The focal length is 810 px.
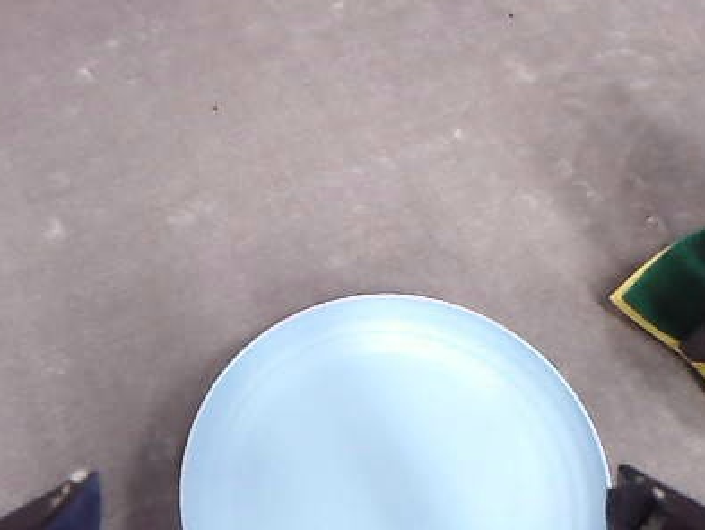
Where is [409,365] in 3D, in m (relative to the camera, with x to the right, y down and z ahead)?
(0.030, 0.053, 0.425)

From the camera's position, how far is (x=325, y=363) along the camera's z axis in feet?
1.385

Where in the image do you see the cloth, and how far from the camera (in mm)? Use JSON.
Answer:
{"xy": [675, 281], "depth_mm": 432}

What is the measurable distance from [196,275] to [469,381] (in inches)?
6.41

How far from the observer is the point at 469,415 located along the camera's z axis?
41.1 centimetres

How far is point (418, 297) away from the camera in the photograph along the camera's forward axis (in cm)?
42.8

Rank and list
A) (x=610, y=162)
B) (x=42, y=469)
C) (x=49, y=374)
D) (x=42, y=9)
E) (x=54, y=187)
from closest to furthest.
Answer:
(x=42, y=469) → (x=49, y=374) → (x=54, y=187) → (x=610, y=162) → (x=42, y=9)

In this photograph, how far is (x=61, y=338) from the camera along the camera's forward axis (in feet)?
1.414

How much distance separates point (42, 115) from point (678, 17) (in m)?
0.448

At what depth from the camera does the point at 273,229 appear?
18.94 inches

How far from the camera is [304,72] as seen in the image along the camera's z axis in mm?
555

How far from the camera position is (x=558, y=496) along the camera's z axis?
385mm

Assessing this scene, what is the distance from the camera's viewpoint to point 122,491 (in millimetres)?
385

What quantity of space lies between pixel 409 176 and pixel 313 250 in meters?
0.083

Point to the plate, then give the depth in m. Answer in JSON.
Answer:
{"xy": [395, 502], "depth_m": 0.385}

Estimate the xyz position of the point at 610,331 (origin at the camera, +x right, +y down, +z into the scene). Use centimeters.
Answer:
(14.5, 3.7, 45.4)

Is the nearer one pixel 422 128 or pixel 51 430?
pixel 51 430

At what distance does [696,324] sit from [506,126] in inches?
7.34

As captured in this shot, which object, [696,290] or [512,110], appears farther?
[512,110]
